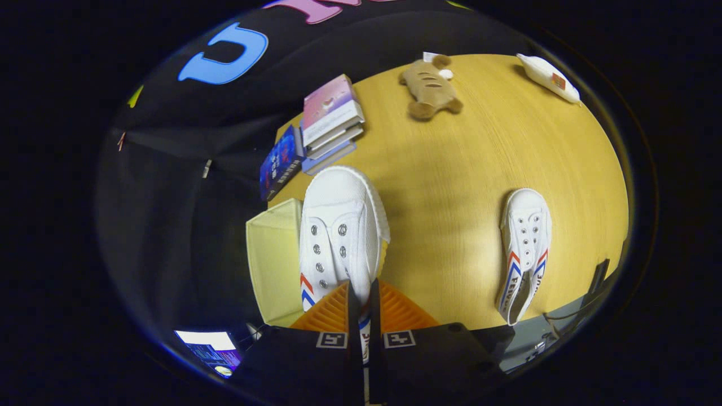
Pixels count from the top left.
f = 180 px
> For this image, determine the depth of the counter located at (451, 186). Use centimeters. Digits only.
31.6
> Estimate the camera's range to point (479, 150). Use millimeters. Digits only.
289
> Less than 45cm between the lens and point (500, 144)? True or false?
True.
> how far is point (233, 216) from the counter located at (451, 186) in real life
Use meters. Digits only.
1.052
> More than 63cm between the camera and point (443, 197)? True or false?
False.
